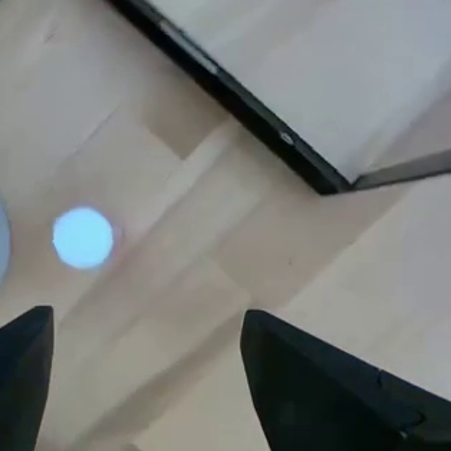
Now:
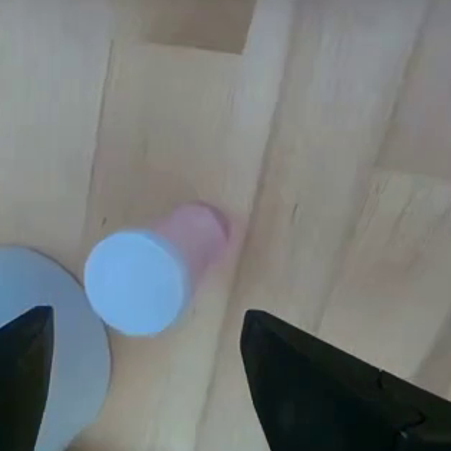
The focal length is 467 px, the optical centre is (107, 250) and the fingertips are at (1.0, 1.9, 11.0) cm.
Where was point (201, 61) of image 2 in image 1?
[161, 151]
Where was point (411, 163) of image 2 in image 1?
[223, 261]
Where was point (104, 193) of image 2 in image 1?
[63, 178]
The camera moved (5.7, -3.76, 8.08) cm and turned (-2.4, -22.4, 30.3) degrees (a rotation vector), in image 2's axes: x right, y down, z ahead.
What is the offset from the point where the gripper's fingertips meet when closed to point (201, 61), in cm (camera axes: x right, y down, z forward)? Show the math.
Match in image 1: (161, 151)
Lens distortion: small
Corrected for the turn = (161, 151) rotated by (2.4, 22.4, -30.3) degrees = (283, 53)
Shift in x = 283 − 201 = 82 px
Pixels from centre = 283 − 107 = 176 px
Depth = (focal length × move right − pixels from centre × move ahead) / shift = (467 × 5.7 − 176 × 8.08) / 82 = (2661.9 − 1422.08) / 82 = 1239.82 / 82 = 15.1 cm
Right of the camera = (x − centre x) × depth / focal length = (201 − 107) × 15.1 / 467 = 3.0 cm
Down from the camera = (y − centre y) × depth / focal length = (61 − 250) × 15.1 / 467 = -6.1 cm
From the fingertips = (right, down, depth) − fingertips = (3.0, -6.1, 15.1) − (1.0, 1.9, 11.0) = (2.0, -8.0, 4.1) cm
Would the fingertips close on that exact spot? no
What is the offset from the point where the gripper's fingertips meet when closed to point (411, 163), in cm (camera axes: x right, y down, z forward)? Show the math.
Match in image 1: (223, 261)
Lens distortion: small
Corrected for the turn = (223, 261) rotated by (2.4, 22.4, -30.3) degrees = (422, 116)
Shift in y = 116 − 163 = -47 px
Pixels from centre = 116 − 250 = -134 px
Depth = (focal length × move down − pixels from centre × move ahead) / shift = (467 × (-3.76) − (-134) × 8.08) / (-47) = (-1755.92 − (-1082.72)) / (-47) = -673.2 / (-47) = 14.3 cm
Right of the camera ≈ 9.5 cm
Down from the camera ≈ -2.7 cm
From the fingertips = (right, down, depth) − fingertips = (9.5, -2.7, 14.3) − (1.0, 1.9, 11.0) = (8.5, -4.6, 3.3) cm
Would the fingertips close on that exact spot? no
